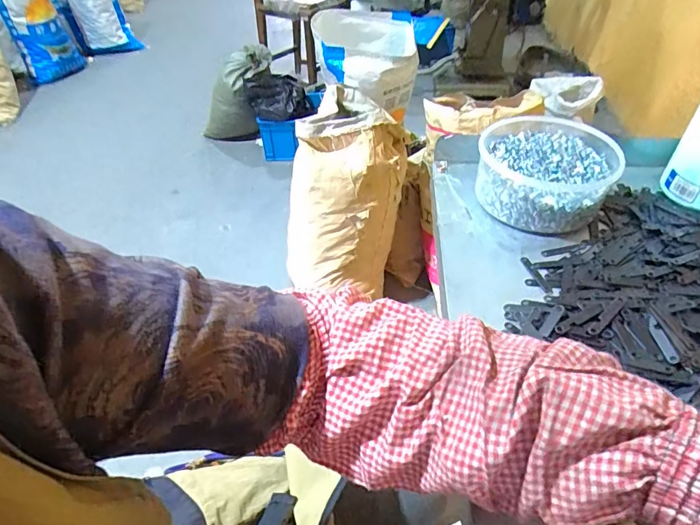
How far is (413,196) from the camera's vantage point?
59.91 inches

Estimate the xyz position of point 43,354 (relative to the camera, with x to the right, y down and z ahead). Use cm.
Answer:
(-11.7, 3.5, 17.1)

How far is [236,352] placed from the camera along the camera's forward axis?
238 mm

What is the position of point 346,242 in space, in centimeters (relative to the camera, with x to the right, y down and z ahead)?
(-0.9, -5.7, 128.5)

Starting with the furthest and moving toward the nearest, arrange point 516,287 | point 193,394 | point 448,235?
point 448,235
point 516,287
point 193,394

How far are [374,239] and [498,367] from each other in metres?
1.059

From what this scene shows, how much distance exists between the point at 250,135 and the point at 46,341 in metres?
2.281

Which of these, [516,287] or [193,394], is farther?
[516,287]

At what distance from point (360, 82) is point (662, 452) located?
1.414m

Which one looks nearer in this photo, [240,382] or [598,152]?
[240,382]

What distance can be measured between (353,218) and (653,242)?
83.8 centimetres

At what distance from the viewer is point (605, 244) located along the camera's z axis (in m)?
0.478

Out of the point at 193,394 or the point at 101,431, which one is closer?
the point at 101,431

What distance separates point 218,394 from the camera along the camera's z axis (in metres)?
0.233

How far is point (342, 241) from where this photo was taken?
128.5cm

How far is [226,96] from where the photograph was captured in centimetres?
215.7

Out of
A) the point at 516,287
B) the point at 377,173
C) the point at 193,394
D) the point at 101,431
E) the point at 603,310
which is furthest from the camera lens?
the point at 377,173

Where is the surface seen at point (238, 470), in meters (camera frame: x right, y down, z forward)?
(-0.123, 0.229, 0.497)

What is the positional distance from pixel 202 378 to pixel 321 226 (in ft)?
3.448

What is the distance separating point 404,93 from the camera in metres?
1.548

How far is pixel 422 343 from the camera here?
0.892 feet

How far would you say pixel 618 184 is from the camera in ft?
1.826

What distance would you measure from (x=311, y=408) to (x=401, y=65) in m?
1.400
